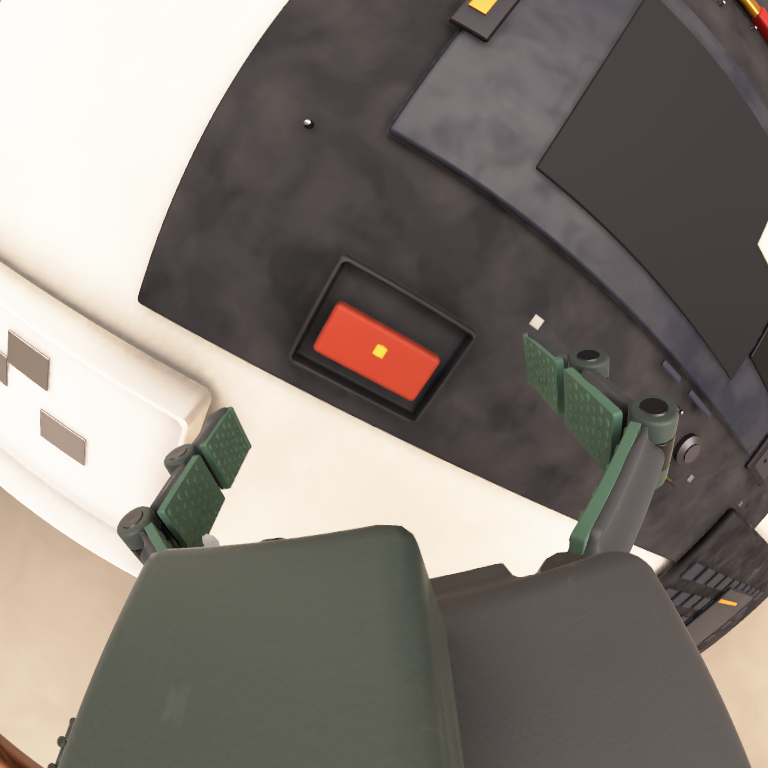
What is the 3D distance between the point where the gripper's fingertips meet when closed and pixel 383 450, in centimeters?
11.7

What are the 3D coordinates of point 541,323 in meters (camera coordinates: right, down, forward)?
(0.101, -0.039, 0.228)

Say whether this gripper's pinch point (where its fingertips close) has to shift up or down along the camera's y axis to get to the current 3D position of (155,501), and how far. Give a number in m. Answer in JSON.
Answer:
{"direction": "down", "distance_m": 0.038}

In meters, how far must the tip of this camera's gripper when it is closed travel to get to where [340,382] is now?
0.06

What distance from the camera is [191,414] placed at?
215 mm

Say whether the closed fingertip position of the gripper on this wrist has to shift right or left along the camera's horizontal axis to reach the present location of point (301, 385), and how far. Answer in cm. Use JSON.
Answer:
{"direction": "left", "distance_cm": 5.1}

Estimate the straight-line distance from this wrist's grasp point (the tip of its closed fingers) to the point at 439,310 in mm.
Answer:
65

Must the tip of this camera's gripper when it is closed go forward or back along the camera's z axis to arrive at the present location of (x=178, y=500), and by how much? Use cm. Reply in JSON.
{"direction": "back", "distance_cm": 5.6}

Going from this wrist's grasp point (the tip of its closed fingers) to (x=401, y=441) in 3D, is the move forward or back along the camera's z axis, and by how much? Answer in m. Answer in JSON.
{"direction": "forward", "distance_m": 0.105}

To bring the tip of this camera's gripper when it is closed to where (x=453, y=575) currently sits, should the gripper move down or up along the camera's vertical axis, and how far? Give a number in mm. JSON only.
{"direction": "down", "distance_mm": 25}

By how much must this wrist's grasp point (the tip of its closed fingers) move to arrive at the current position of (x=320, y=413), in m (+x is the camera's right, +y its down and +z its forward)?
(-0.042, 0.016, 0.094)

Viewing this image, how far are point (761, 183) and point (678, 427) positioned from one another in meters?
0.23

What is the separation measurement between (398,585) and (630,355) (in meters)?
0.28

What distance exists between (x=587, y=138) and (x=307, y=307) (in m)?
0.20

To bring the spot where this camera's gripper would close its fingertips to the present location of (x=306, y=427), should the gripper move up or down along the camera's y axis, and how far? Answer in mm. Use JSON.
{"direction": "down", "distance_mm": 27}

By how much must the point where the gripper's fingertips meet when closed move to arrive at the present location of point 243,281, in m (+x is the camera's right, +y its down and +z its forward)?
(-0.083, -0.067, 0.043)

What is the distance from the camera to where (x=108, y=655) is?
0.02 m

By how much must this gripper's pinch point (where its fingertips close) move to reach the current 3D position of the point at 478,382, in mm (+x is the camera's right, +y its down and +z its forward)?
(65, -6, 75)

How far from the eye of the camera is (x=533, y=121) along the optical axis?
0.17 meters

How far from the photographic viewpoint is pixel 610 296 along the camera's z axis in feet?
0.72
